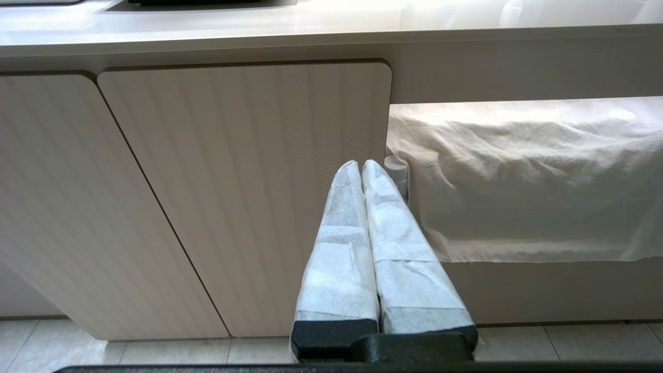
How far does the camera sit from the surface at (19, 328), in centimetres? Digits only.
114.0
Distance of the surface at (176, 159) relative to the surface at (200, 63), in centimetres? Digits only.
17.6
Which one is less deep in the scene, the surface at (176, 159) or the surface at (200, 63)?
surface at (200, 63)
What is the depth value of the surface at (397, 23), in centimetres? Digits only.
46.3
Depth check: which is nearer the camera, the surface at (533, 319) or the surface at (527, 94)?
surface at (527, 94)
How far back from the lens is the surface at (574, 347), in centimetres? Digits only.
102.3
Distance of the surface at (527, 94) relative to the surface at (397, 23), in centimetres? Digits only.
22.9
